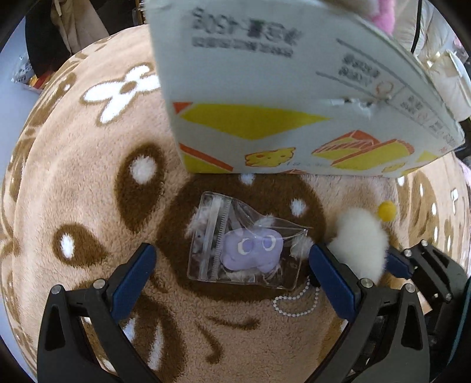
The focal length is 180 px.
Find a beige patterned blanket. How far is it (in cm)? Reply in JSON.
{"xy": [95, 182], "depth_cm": 10.6}
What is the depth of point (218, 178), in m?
0.123
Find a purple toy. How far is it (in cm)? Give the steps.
Position in the image: (257, 247)
Opposite edges: (250, 268), (253, 227)
Size in pixels = sqrt((253 - 250)^2 + (268 - 227)^2) = 41 px
Actual size ≈ 2.7 cm
Distance = focal length * actual size / size in pixels = 180 * 2.7 / 41 = 11.9 cm
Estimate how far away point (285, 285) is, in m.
0.115
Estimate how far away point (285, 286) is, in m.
0.114
